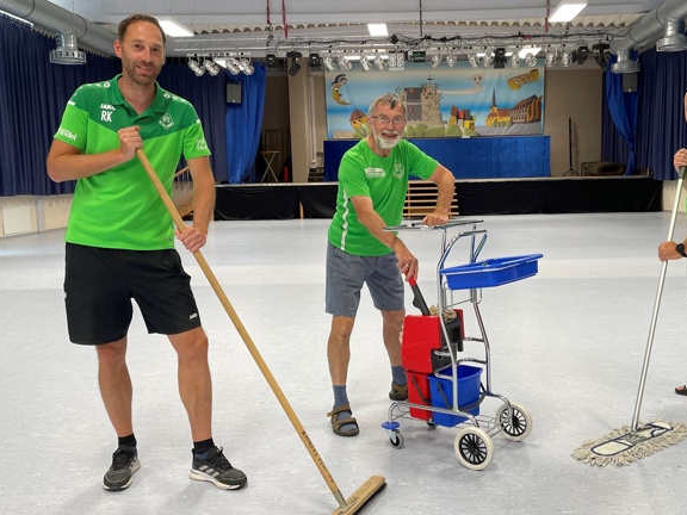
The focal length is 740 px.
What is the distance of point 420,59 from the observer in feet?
46.3

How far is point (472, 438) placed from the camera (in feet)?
8.61

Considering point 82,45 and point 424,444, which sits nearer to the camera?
point 424,444

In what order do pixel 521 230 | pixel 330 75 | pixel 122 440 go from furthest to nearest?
1. pixel 330 75
2. pixel 521 230
3. pixel 122 440

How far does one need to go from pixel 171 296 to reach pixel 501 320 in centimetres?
310

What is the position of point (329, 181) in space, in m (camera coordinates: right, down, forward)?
(-0.32, -1.78, 17.44)

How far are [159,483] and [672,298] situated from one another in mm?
4389

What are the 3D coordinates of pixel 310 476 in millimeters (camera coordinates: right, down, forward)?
(-114, 768, 2613)

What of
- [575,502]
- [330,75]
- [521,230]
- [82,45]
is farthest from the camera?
[330,75]

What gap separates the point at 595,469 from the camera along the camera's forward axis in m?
2.56

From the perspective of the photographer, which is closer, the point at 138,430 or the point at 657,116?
the point at 138,430

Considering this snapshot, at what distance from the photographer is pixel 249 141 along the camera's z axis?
18.0 m

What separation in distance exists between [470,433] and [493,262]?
61 centimetres

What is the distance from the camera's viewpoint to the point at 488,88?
1776cm

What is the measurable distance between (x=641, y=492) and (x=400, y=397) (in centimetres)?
125

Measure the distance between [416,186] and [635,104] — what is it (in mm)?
5513

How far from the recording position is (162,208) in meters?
2.55

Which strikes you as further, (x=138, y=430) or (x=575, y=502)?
(x=138, y=430)

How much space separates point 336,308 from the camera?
10.2 feet

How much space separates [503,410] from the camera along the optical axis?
112 inches

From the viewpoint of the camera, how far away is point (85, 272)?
2.47 meters

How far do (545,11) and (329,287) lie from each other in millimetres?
12164

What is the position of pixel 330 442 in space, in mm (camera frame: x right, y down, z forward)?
(-48, 732, 2934)
